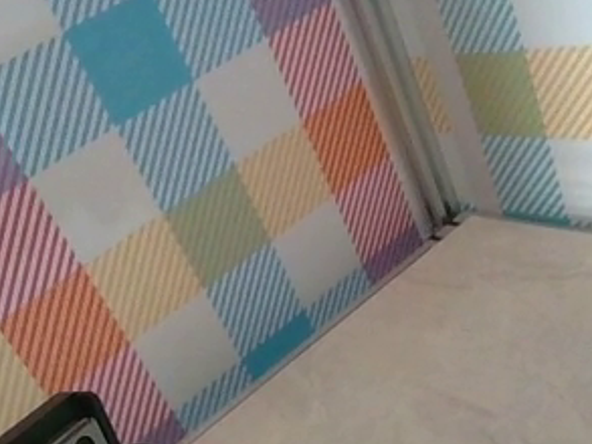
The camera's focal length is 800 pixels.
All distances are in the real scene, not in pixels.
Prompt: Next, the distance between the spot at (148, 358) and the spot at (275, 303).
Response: 14.7cm

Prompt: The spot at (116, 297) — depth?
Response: 71.5cm

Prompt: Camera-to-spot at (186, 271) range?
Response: 75.3cm

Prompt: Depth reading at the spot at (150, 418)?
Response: 74.7cm

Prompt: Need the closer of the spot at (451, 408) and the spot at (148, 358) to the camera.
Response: the spot at (451, 408)

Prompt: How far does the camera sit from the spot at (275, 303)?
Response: 81.5cm

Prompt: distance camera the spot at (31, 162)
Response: 66.0cm

